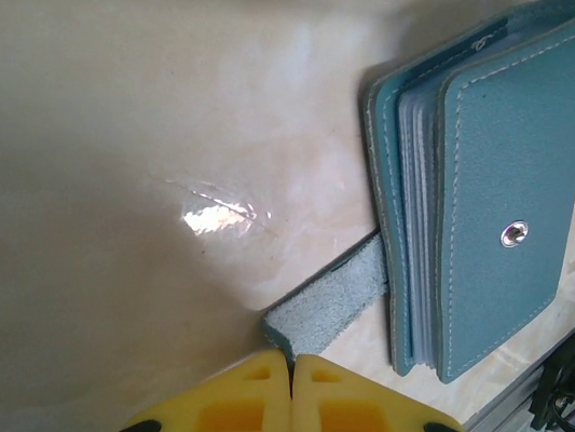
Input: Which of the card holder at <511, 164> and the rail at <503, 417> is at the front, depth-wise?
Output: card holder
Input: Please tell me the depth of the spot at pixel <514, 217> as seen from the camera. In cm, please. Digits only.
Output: 11.7
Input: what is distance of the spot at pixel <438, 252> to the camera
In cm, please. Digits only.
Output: 10.6
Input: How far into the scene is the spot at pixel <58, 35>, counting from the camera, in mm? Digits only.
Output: 57
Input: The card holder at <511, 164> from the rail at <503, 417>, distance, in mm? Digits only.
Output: 240
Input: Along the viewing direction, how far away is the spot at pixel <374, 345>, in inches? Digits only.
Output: 5.4
